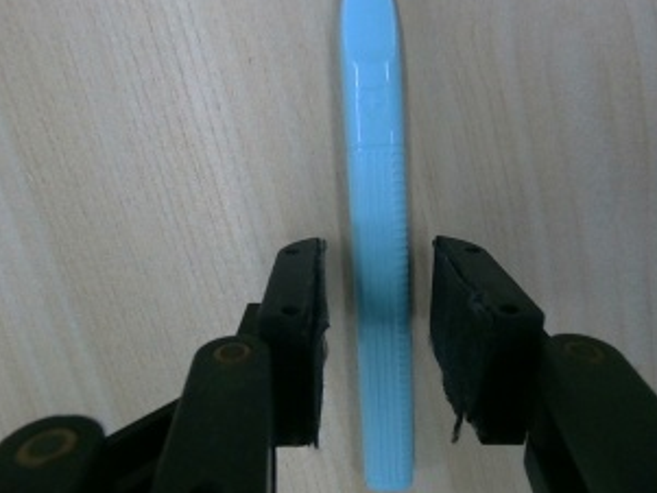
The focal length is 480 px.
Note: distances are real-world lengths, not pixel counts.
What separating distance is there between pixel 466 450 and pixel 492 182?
0.231 ft

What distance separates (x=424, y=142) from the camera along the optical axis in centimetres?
11.0

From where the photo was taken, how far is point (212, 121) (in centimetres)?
11.1

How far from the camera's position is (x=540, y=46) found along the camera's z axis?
0.344 feet

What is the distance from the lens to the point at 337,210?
0.373 ft

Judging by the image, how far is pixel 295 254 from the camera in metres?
0.093

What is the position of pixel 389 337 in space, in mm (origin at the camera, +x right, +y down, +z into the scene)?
(15, 21, 112)

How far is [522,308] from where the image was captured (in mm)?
69

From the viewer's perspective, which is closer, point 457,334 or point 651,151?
point 457,334

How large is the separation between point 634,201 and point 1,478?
0.421 ft

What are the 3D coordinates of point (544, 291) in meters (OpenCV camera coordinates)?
(0.053, 0.011, 0.115)

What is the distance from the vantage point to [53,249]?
11.8 centimetres

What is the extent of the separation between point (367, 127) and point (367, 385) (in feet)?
0.200

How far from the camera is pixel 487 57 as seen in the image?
10.6 cm

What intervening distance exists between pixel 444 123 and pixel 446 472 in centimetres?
9.1

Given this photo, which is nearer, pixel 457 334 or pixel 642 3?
pixel 457 334

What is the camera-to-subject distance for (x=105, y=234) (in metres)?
0.117

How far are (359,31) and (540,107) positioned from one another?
45 millimetres

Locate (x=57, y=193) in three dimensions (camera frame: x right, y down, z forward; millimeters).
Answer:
(-65, -13, 115)

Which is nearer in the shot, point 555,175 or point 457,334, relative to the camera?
point 457,334

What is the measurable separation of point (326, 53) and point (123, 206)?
0.198 ft
